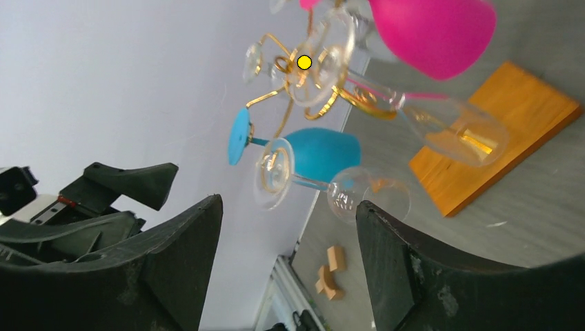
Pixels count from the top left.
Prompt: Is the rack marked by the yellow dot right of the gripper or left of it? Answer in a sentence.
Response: Relative to my fingers, the rack marked by the yellow dot is on my right.

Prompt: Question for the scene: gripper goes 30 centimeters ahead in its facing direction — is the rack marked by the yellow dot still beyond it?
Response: no

